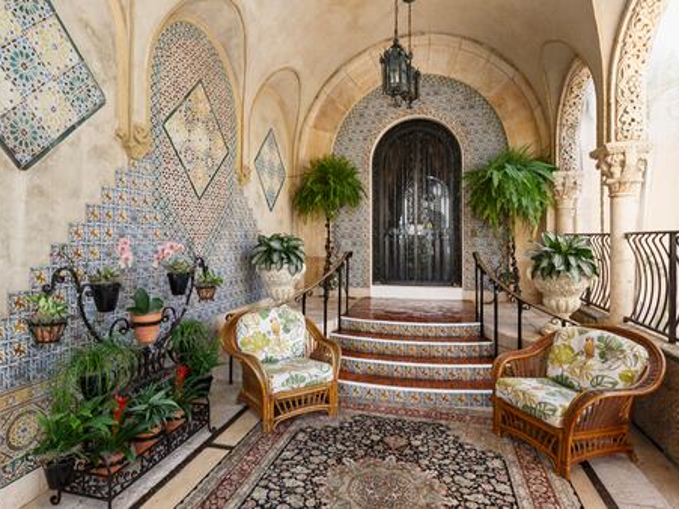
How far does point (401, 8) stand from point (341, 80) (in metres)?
1.45

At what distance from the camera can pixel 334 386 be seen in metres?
3.68

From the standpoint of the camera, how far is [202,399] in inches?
143

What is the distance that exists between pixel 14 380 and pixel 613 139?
199 inches

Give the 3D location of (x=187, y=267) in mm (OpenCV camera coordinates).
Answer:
(-1300, 109, 3619)

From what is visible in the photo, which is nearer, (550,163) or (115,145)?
(115,145)

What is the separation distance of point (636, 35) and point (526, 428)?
3524 millimetres

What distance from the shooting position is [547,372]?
11.0 feet

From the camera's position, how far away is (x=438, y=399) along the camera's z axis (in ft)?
12.5

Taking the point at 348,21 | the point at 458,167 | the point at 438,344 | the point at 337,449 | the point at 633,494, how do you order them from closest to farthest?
the point at 633,494 < the point at 337,449 < the point at 438,344 < the point at 348,21 < the point at 458,167

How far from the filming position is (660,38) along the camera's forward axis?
6776 mm

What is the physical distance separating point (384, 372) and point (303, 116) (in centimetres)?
433

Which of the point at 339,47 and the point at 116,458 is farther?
the point at 339,47

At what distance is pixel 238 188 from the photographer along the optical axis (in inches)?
203

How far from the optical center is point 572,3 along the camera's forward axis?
13.5 ft

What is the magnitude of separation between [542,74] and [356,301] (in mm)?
4151

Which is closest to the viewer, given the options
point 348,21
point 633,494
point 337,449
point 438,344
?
point 633,494

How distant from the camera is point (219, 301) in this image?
15.6 ft

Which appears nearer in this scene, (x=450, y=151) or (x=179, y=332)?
(x=179, y=332)

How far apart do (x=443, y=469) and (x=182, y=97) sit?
385 cm

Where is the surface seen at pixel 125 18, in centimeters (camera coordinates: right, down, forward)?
(-162, -179, 322)

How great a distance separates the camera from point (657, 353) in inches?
111

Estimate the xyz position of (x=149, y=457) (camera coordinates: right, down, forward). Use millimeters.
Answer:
(-1225, 1308, 2737)
